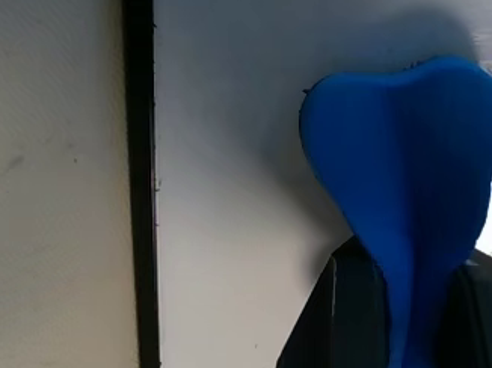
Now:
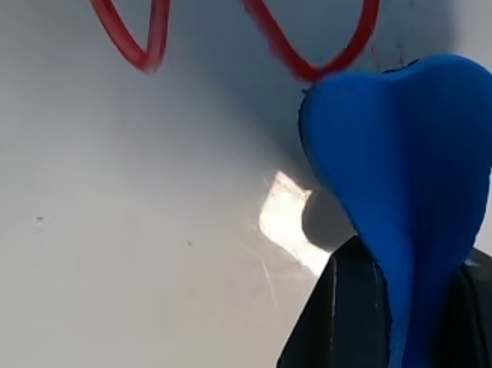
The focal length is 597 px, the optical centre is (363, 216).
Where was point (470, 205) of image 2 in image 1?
on the gripper
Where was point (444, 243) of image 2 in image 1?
on the gripper
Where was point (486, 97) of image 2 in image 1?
on the gripper
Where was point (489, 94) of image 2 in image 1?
on the gripper
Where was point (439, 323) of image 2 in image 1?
on the gripper
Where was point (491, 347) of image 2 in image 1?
on the gripper
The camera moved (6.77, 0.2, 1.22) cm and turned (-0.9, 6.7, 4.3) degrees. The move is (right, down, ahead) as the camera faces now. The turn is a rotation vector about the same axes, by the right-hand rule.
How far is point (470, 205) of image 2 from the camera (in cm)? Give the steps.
Same point in image 1: it moves with the camera, so can't triangulate
Depth by eye ≈ 10.4 cm
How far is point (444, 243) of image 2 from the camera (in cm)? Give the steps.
Same point in image 1: it moves with the camera, so can't triangulate
Depth by eye ≈ 10.6 cm
